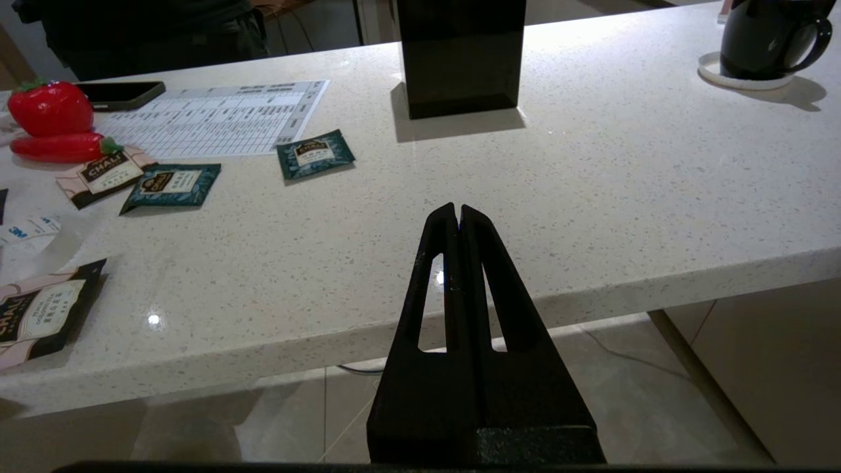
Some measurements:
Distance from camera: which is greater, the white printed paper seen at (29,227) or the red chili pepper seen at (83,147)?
the red chili pepper

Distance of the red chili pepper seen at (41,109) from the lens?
517 millimeters

